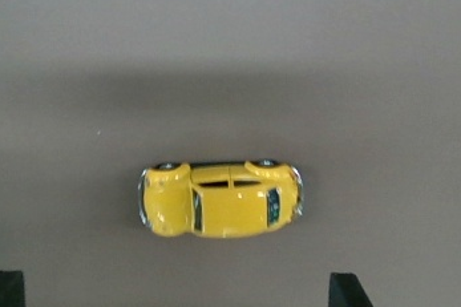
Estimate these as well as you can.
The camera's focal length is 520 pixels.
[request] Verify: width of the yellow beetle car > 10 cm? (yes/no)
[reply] No.
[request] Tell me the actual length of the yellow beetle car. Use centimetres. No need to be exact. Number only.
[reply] 11
